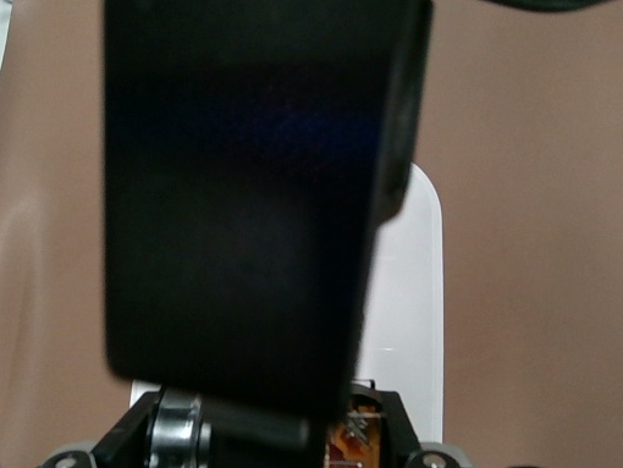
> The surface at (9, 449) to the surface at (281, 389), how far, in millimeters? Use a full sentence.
The direct distance between the surface at (9, 449) and the surface at (281, 389) works out to 567 mm.
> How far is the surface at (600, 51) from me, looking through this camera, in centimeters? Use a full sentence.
The camera sees the surface at (600, 51) at a depth of 56.8 cm.
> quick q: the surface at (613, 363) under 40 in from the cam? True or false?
True
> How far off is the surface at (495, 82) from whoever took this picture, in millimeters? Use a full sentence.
The distance between the lens and the surface at (495, 82) is 569 mm.
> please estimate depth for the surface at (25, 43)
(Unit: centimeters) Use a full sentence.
The estimated depth of the surface at (25, 43) from the camera is 63.5 cm.
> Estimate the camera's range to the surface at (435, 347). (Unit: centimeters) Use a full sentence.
In camera coordinates, the surface at (435, 347) has a depth of 35.6 cm.
